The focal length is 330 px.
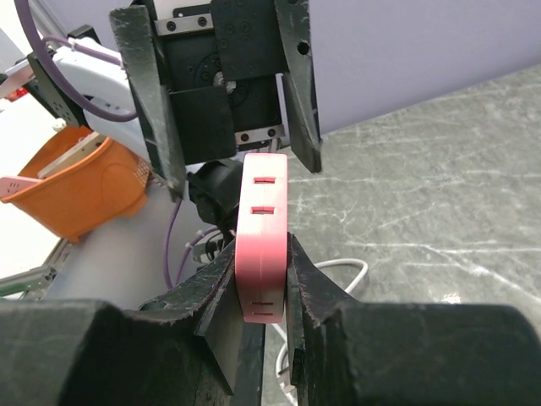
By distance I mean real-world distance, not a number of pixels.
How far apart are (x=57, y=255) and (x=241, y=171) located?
1.908 feet

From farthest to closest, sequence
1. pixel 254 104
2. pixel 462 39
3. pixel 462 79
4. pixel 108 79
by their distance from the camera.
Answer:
1. pixel 462 79
2. pixel 462 39
3. pixel 108 79
4. pixel 254 104

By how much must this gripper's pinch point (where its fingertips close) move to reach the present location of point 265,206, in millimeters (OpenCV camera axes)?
(1, -17, -37)

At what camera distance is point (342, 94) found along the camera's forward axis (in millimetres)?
706

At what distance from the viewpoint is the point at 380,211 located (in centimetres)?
49.3

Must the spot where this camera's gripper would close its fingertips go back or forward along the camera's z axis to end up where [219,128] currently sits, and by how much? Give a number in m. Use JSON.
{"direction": "forward", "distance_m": 0.069}

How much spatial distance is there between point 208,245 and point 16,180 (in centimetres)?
47.9

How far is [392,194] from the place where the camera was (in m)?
0.509

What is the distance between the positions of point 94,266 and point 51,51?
434 millimetres

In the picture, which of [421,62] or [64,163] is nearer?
[421,62]

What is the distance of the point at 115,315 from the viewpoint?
3.5 centimetres

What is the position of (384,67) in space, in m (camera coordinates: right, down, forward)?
(0.216, -0.269, 0.665)

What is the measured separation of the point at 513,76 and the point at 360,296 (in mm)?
517

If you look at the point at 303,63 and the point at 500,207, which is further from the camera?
the point at 500,207

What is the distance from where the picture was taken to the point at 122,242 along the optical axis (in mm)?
710

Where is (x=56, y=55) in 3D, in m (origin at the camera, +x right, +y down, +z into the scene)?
(-0.276, -0.182, 0.411)

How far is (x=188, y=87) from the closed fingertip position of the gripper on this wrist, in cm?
12.9

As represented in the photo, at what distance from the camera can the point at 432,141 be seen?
0.560m

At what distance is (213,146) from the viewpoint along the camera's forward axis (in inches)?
8.77

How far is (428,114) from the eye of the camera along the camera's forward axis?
618 millimetres

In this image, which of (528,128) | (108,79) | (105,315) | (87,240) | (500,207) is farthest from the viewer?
(87,240)

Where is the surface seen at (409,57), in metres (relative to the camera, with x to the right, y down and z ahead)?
(0.262, -0.284, 0.652)

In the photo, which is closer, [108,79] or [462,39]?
[108,79]

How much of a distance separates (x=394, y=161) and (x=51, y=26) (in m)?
0.698

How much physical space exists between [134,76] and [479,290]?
38.3 cm

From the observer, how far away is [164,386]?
3.7 cm

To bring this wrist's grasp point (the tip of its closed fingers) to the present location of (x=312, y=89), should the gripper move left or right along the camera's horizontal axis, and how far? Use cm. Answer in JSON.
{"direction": "right", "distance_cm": 2.5}
